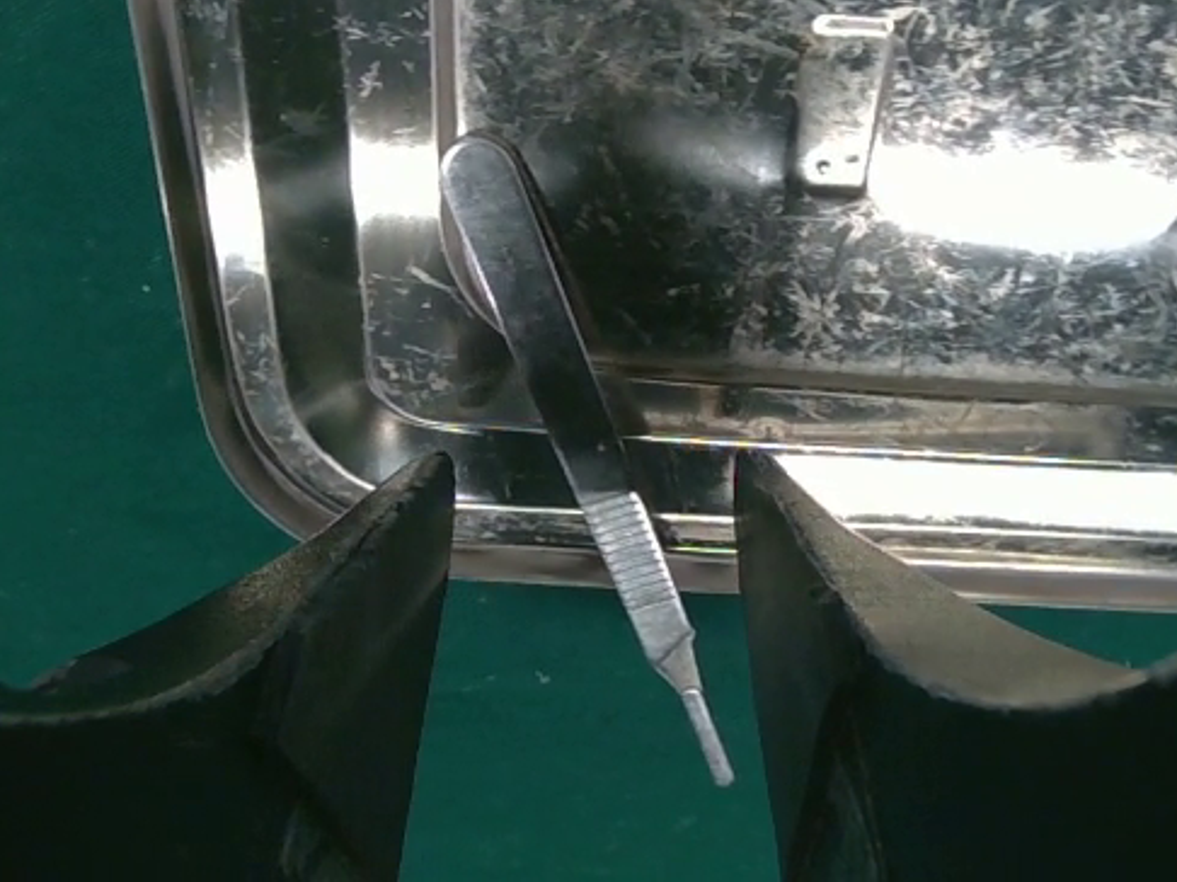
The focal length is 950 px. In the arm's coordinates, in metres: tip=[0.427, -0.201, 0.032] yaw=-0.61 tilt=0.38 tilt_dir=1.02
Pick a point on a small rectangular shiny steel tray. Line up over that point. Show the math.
Small rectangular shiny steel tray: pixel (940, 71)
Going straight down, the gripper lands at: (599, 430)
Offset right in the picture ~ 0.049 m
Offset up in the picture ~ 0.060 m
Picture right, in the arm's axes = (cos(yaw), sin(yaw)) = (cos(-0.61), sin(-0.61)) = (0.820, -0.573)
Picture up, in the arm's axes = (-sin(yaw), cos(yaw)) = (0.573, 0.820)
Move = offset right * picture right + offset up * picture up = 0.049 * (0.820, -0.573) + 0.060 * (0.573, 0.820) = (0.075, 0.021) m
New position = tip + move = (0.427, -0.201) + (0.075, 0.021) = (0.502, -0.180) m
Length of the move = sqrt(0.075**2 + 0.021**2) = 0.078 m
Already lined up (within 0.02 m)? 0.078 >= 0.02, so no
